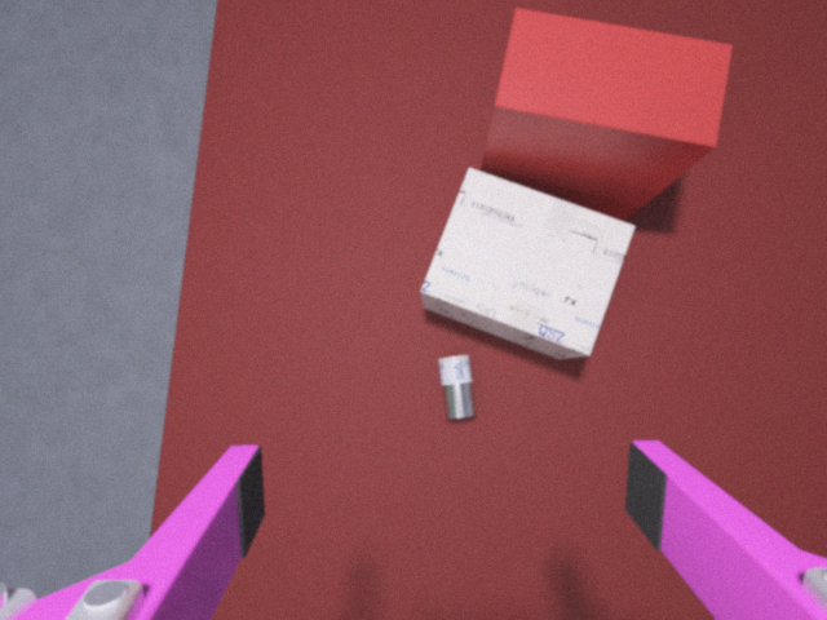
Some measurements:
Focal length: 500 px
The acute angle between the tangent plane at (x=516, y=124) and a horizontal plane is 90°.
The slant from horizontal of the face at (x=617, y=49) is 0°.
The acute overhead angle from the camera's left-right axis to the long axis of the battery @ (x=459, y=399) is 83°.
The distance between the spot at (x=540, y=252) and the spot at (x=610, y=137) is 8.9 centimetres.
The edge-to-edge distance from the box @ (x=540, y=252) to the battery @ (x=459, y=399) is 2.6 centimetres.
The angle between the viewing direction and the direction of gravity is 8°.
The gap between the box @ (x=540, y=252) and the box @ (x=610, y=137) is 0.9 centimetres.
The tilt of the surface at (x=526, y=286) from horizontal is 0°.
